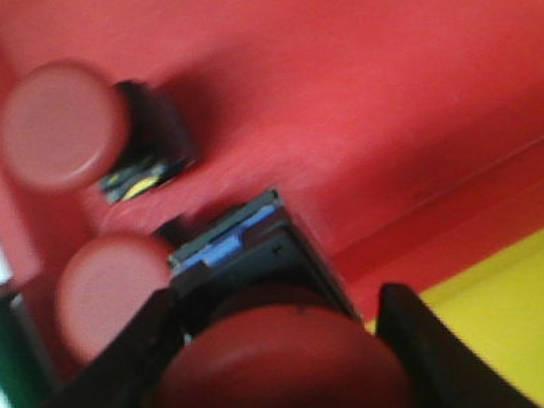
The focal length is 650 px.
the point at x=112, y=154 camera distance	19.5 cm.
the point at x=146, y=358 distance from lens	9.0 cm.
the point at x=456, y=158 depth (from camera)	24.4 cm.
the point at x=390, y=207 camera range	24.8 cm.
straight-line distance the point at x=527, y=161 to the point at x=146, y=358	18.0 cm.
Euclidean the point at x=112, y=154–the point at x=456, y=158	12.7 cm.
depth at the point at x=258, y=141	25.9 cm.
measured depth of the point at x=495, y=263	24.3 cm.
